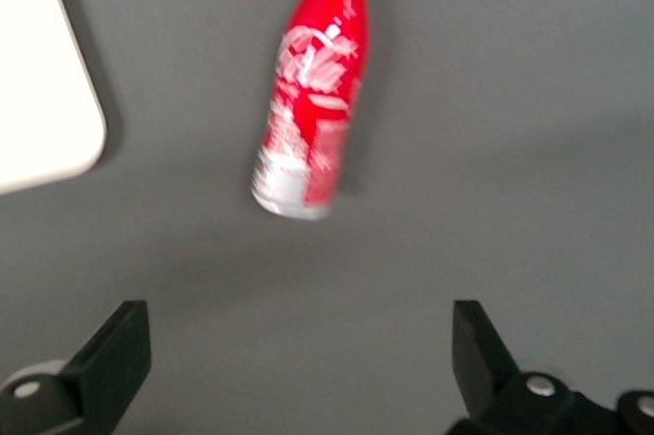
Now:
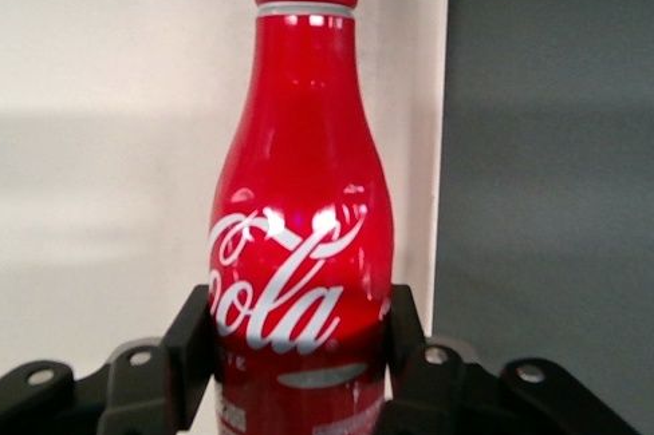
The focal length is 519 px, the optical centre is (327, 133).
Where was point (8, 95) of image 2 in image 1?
out of view
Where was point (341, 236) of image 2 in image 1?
moved
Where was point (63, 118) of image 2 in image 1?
out of view
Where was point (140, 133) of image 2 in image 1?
out of view
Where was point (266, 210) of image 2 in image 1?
moved
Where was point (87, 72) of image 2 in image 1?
out of view
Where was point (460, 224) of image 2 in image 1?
out of view
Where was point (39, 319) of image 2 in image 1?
out of view
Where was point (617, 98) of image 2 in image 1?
out of view
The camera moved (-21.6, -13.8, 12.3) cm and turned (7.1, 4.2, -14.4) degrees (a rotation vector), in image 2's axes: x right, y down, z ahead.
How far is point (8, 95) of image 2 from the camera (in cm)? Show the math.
In image 1: out of view, so can't triangulate
Depth ≈ 20.2 cm
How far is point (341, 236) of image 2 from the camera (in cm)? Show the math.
In image 1: it moved, so can't triangulate
Depth ≈ 11.9 cm
